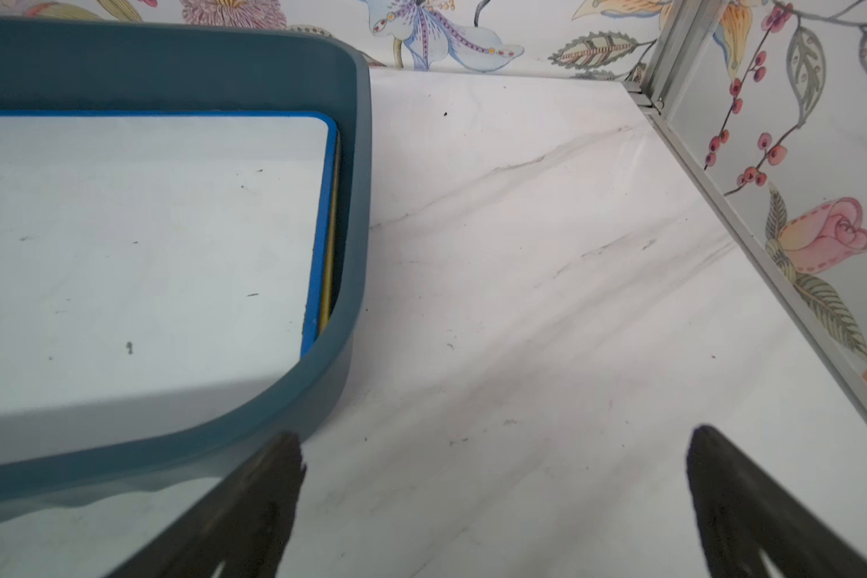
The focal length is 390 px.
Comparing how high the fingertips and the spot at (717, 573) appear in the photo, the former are higher.
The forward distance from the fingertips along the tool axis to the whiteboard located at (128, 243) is 116 mm.
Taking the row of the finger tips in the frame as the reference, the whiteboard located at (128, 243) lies above it.
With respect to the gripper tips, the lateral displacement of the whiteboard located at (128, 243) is 190 mm left.
